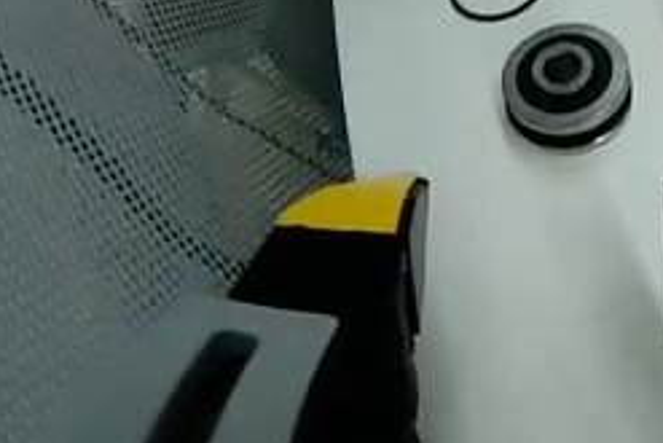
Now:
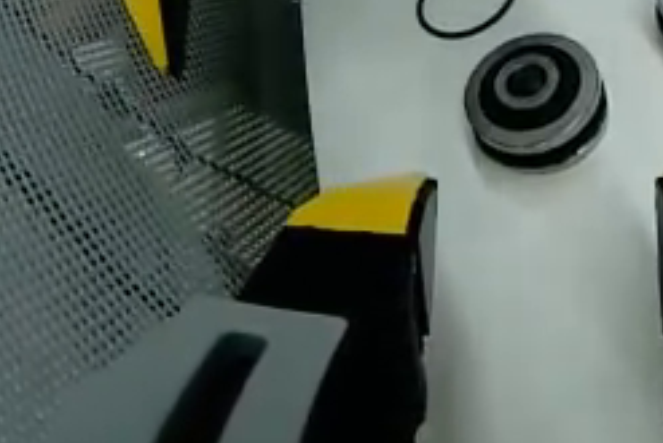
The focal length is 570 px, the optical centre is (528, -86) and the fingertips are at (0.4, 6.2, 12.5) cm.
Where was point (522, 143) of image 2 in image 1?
[554, 125]
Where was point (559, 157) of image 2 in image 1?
[588, 140]
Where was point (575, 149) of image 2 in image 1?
[601, 134]
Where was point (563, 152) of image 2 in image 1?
[591, 136]
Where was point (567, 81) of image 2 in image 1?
[601, 71]
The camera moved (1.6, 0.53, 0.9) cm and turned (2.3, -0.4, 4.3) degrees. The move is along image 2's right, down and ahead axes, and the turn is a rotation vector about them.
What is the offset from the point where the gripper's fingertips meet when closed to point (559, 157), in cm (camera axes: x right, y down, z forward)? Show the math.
Same point in image 1: (588, 140)
Lens distortion: large, but it has little effect on this depth
Corrected for the turn = (588, 140) rotated by (-2.3, 0.4, -4.3) degrees = (611, 162)
Shift in x = 611 − 559 = 52 px
Pixels from centre = 611 − 528 = 83 px
Depth = (focal length × move right − pixels from centre × move ahead) / shift = (570 × 1.6 − 83 × 0.9) / 52 = (912 − 74.7) / 52 = 837.3 / 52 = 16.1 cm
Right of the camera ≈ 0.9 cm
Down from the camera ≈ 7.3 cm
Offset = (right, down, depth) − fingertips = (0.9, 7.3, 16.1) − (0.4, 6.2, 12.5) = (0.5, 1.1, 3.6) cm
Is that point where the fingertips would close? no
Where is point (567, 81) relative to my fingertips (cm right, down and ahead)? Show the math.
Same point in image 1: (601, 71)
Lens distortion: small
Corrected for the turn = (601, 71) rotated by (-2.3, 0.4, -4.3) degrees = (619, 90)
Shift in x = 619 − 567 = 52 px
Pixels from centre = 619 − 528 = 91 px
Depth = (focal length × move right − pixels from centre × move ahead) / shift = (570 × 1.6 − 91 × 0.9) / 52 = (912 − 81.9) / 52 = 830.1 / 52 = 16.0 cm
Right of the camera ≈ 1.1 cm
Down from the camera ≈ 4.9 cm
Offset = (right, down, depth) − fingertips = (1.1, 4.9, 16.0) − (0.4, 6.2, 12.5) = (0.7, -1.3, 3.5) cm
Is that point where the fingertips would close? no
